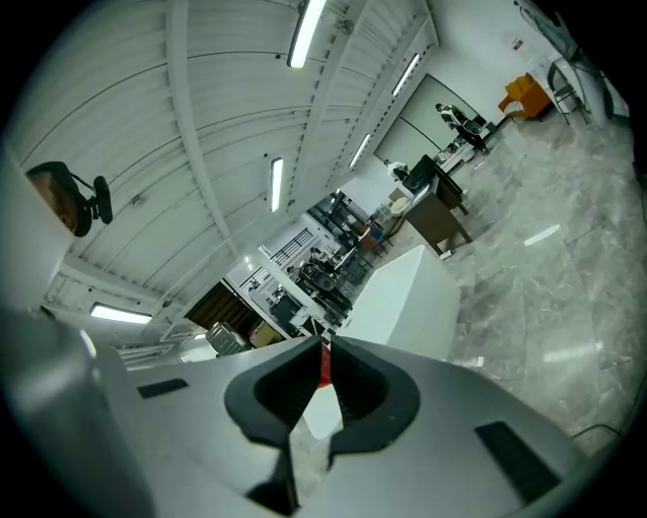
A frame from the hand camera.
What's the range from the camera to the spot at pixel x=365, y=240? Answer in a sentence.
Judging by eye, the spot at pixel x=365, y=240 is 14.7 ft from the camera.
If I'm looking through this camera, how far away is the bathtub at pixel x=406, y=295? Answer in a sentence.
From the viewpoint of this photo, the bathtub at pixel x=406, y=295 is 2.8 ft away.
Which of the spot at pixel x=255, y=250 and the spot at pixel x=330, y=174 is the camera farther from? Answer in a sentence.
Of the spot at pixel x=255, y=250 and the spot at pixel x=330, y=174, the one farther from the camera is the spot at pixel x=330, y=174.
What's nearer the camera in this picture, the spot at pixel x=450, y=272 or the spot at pixel x=390, y=137? Answer in a sentence.
Measured from the camera, the closer of the spot at pixel x=450, y=272 and the spot at pixel x=390, y=137 is the spot at pixel x=450, y=272.
does the spot at pixel x=451, y=254 sit closer to the lens than the spot at pixel x=192, y=323 does
yes
Between the spot at pixel x=451, y=254 and the bathtub at pixel x=406, y=295, how far is it? Answer in a sentence.
The distance separating the bathtub at pixel x=406, y=295 and the spot at pixel x=451, y=254 is roughly 4.1 ft.
